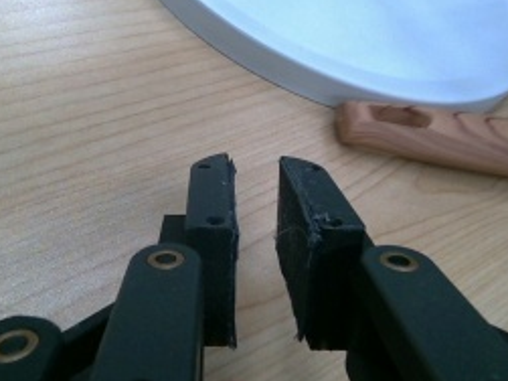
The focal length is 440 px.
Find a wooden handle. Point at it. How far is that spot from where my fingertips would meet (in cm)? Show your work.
Where the fingertips would meet: pixel (249, 194), depth ≈ 11.2 cm
Wooden handle: pixel (492, 144), depth ≈ 14.5 cm
Ahead = object depth − fingertip depth = 14.5 − 11.2 = 3.3 cm
Right of the fingertips ≈ 8.4 cm
Down from the fingertips ≈ -1.6 cm
Distance = √(ahead² + right² + down²) = √(3.3² + 8.4² + (-1.6)²) = 9.2 cm
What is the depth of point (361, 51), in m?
0.162
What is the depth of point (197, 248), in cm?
7.6
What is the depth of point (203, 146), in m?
0.132
